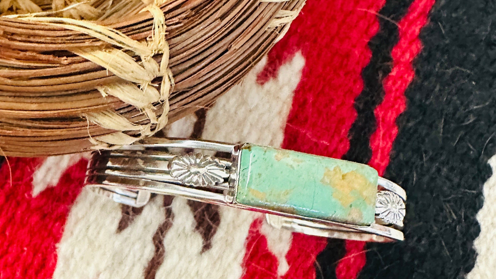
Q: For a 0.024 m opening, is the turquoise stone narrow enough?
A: yep
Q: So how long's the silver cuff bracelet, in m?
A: 0.062 m
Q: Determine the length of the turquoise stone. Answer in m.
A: 0.027 m
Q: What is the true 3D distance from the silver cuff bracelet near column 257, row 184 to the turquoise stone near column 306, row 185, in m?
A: 0.010 m
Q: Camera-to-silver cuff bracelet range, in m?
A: 0.186 m
